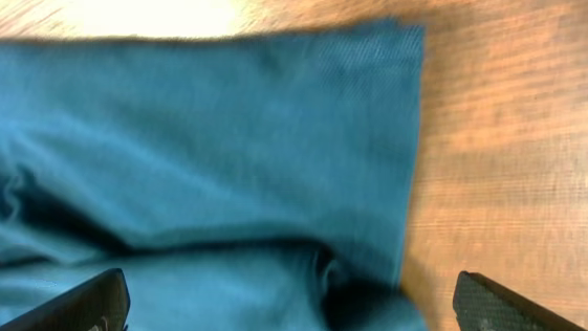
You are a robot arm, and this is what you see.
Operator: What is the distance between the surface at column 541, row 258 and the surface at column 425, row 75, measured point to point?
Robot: 92 mm
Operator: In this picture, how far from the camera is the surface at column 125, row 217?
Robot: 217 mm
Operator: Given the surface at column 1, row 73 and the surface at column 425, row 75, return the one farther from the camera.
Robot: the surface at column 1, row 73
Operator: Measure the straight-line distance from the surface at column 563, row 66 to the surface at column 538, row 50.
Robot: 9 mm
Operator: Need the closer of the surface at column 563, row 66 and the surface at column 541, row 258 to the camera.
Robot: the surface at column 563, row 66
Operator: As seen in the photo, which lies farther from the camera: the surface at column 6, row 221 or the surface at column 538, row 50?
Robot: the surface at column 6, row 221
